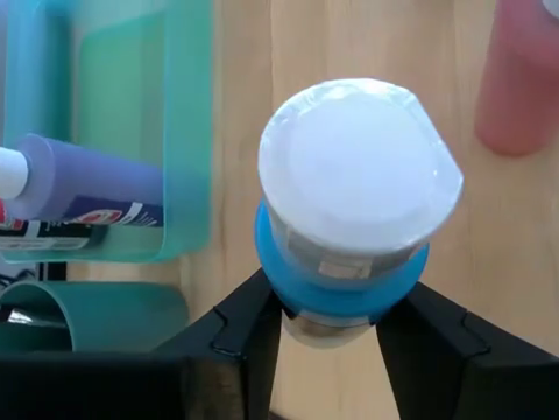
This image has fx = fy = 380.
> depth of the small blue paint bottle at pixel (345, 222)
1.8 inches
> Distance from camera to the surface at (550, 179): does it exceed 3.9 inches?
Yes
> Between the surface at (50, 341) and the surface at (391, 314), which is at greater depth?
The surface at (50, 341)
